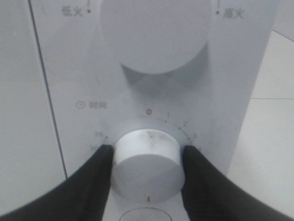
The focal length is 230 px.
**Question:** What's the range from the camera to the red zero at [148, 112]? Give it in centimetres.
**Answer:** 11.0 centimeters

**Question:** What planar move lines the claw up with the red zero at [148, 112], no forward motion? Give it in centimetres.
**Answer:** right by 0.0 centimeters and up by 2.8 centimeters

